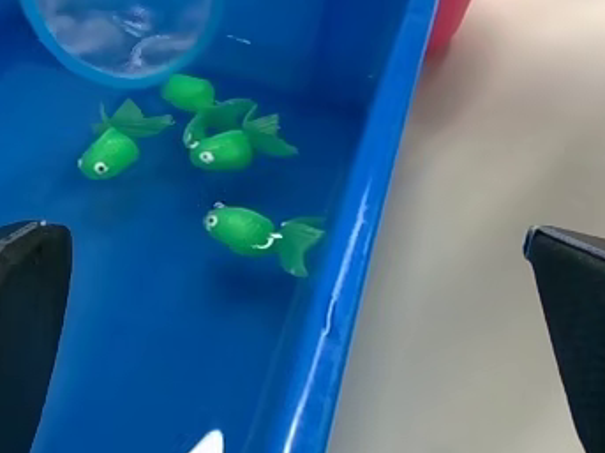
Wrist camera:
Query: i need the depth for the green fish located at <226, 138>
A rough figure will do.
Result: About 23 cm from the camera.
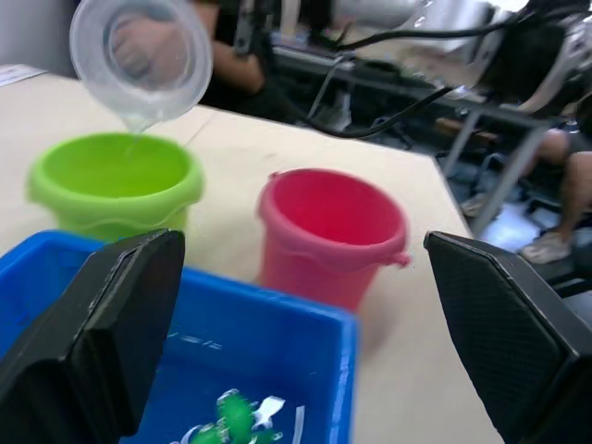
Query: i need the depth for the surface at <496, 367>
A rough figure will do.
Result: About 7 cm from the camera.
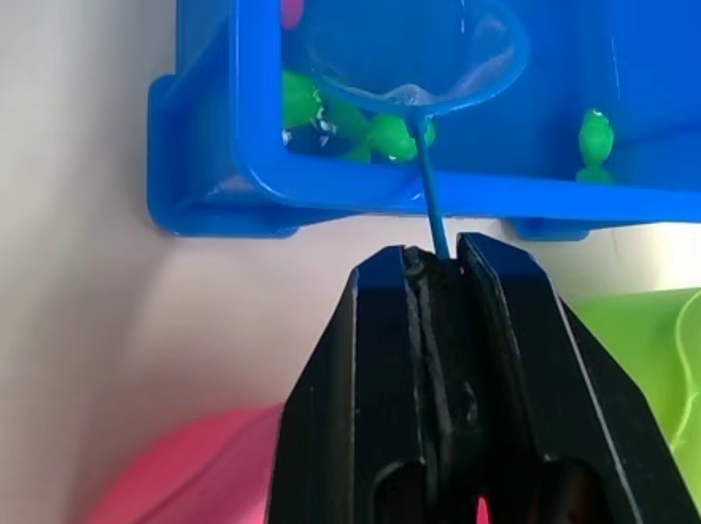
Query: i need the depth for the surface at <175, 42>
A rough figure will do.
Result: About 19 cm from the camera.
